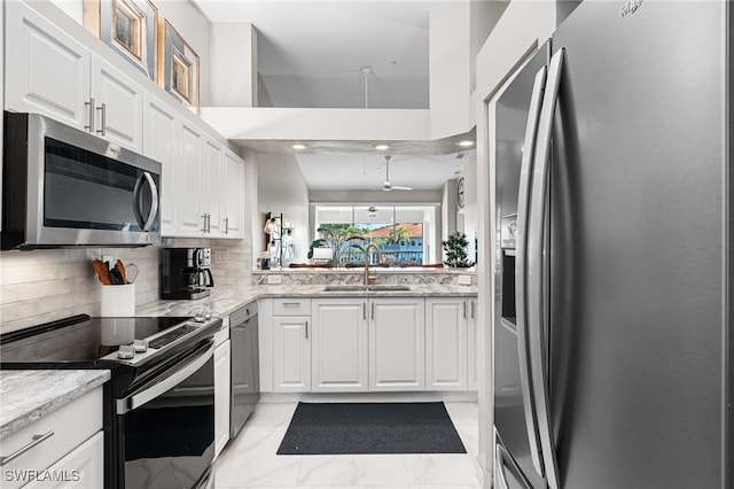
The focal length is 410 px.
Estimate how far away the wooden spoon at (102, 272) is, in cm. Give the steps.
Edges: (100, 259), (103, 285)
Physical span across the line of sight ≈ 12.4 cm
Span in the image = √((103 - 100)² + (285 - 259)²) = 26 px
Distance from the camera = focal length × physical span / span in the image = 410 × 12.4 / 26 = 195.5 cm
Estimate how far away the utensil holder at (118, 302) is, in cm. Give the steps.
Edges: (100, 300), (135, 300)
Physical span across the line of sight ≈ 17.4 cm
Span in the image = 135 - 100 = 35 px
Distance from the camera = focal length × physical span / span in the image = 410 × 17.4 / 35 = 203.8 cm
